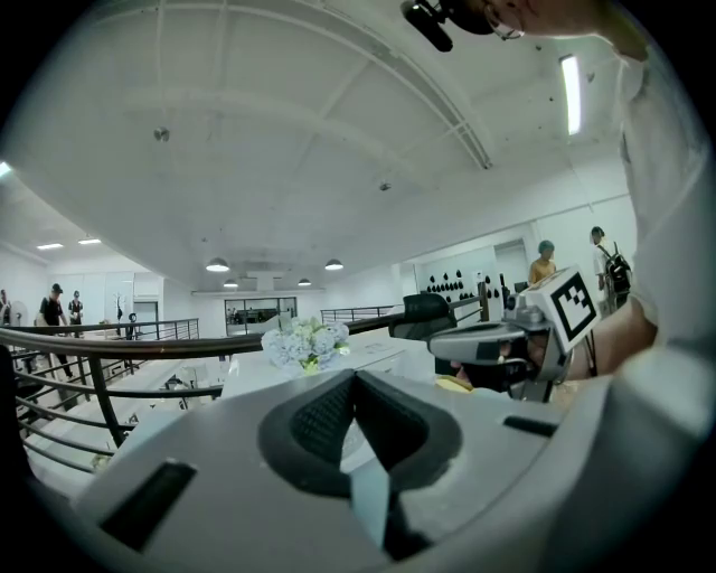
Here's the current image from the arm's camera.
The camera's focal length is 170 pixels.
**Of the spot at (416, 217) and the spot at (448, 198), is the latter farther from the camera? (yes/no)**
No.

**From the camera's point of view, which is nearer: the spot at (227, 351) or the spot at (310, 180)?**
spot at (227, 351)

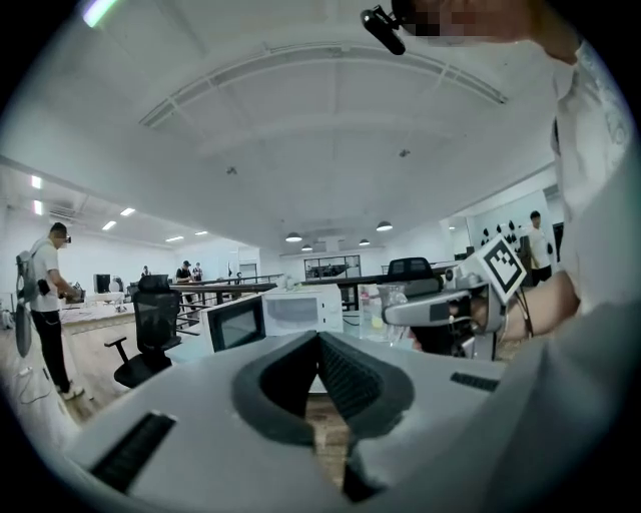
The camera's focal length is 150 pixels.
**Of the spot at (345, 362) and the spot at (324, 318), is the latter farther from the camera? (yes/no)**
Yes.

**From the camera's point of view, which is nearer: the spot at (391, 121) or the spot at (205, 173)?**
spot at (391, 121)

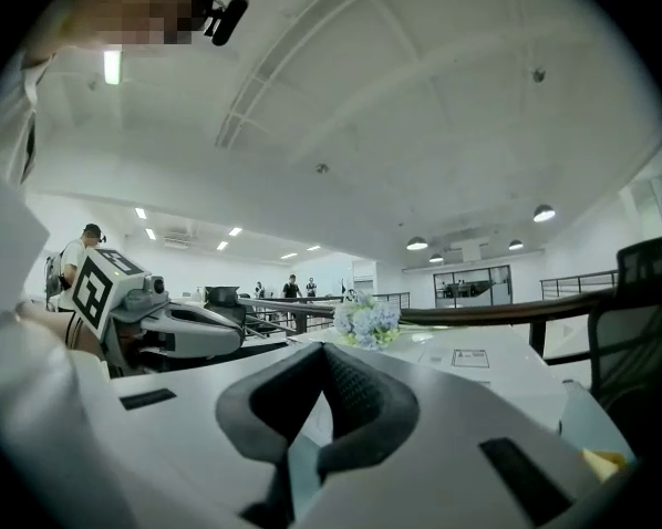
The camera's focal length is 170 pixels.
**Of the spot at (194, 354) and the spot at (362, 143), is the latter farther from the camera? (yes/no)**
Yes.

**From the camera's point of view, which is nearer: the spot at (376, 139) or the spot at (392, 193)?**
spot at (376, 139)

